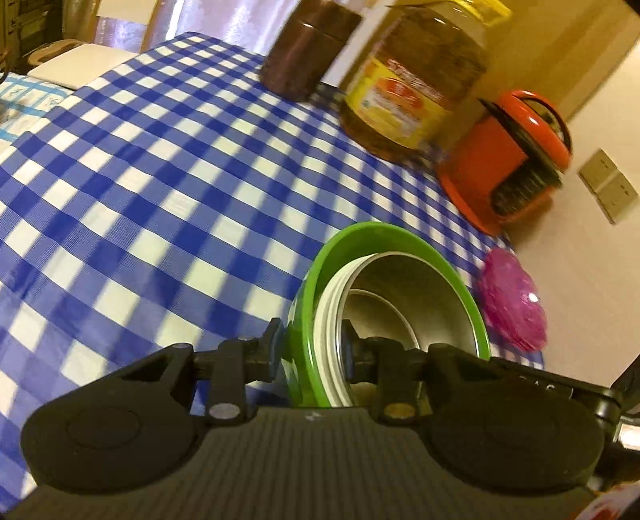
* **measured depth of the spot at pixel (283, 154):** 37.2 centimeters.
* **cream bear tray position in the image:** No cream bear tray visible.
* **pixel of the blue-and-white checked cloth:** (160, 180)
* **pixel of the steel bowl:** (404, 296)
* **depth at the spot at pixel (181, 203):** 26.0 centimeters.
* **yellow-labelled jar position in the image:** (412, 88)
* **depth at the dark brown jar:** 41.4 centimeters.
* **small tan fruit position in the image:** Not in this picture.
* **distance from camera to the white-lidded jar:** Not in this picture.
